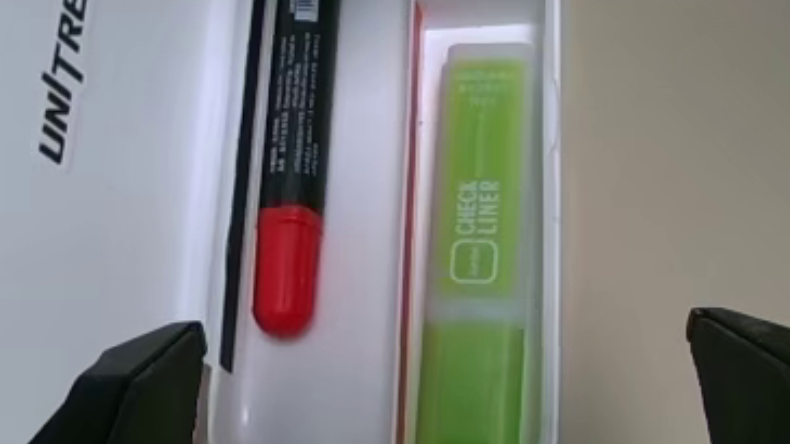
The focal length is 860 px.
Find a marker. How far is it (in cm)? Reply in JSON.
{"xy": [299, 118], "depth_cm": 23.3}
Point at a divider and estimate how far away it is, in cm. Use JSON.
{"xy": [418, 228], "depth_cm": 23.2}
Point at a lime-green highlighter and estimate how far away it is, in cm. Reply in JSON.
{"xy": [475, 247], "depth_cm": 22.3}
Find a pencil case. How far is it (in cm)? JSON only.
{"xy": [356, 423], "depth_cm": 22.2}
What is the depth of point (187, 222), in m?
0.233
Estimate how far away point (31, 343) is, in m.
0.195
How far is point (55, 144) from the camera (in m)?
0.202
